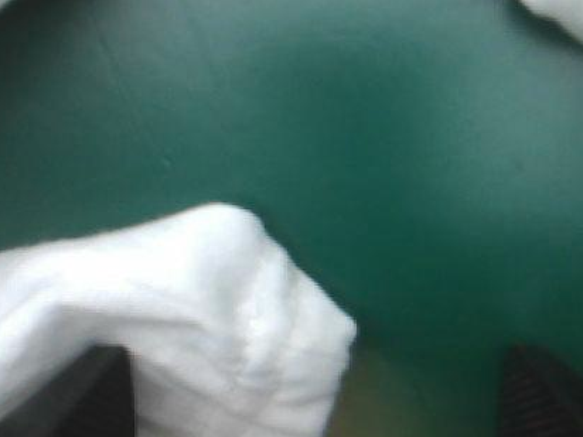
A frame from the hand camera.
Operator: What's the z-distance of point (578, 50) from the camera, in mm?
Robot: 105mm
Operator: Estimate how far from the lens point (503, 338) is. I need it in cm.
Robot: 11.6cm
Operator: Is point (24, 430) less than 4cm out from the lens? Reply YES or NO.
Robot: NO
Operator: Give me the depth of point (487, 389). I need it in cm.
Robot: 11.8cm
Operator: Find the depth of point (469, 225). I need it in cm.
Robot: 11.2cm
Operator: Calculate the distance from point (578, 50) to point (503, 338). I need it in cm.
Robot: 4.8cm
